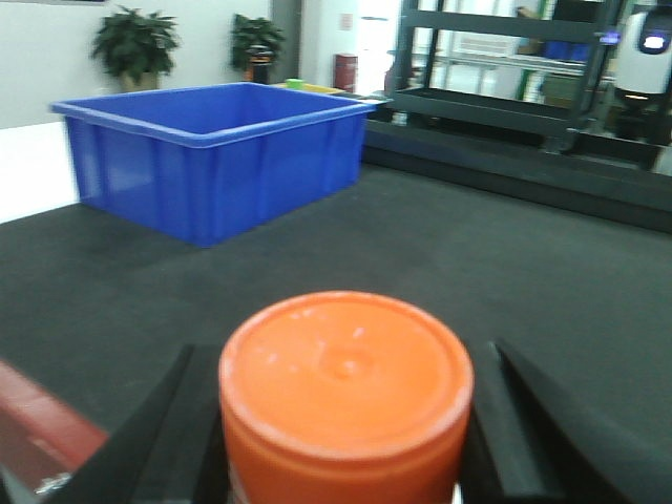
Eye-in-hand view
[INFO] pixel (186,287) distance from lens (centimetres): 66.8
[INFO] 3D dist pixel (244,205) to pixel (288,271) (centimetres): 14.3
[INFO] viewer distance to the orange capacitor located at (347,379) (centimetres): 8.8
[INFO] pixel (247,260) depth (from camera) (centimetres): 74.4
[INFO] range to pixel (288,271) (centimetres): 72.3
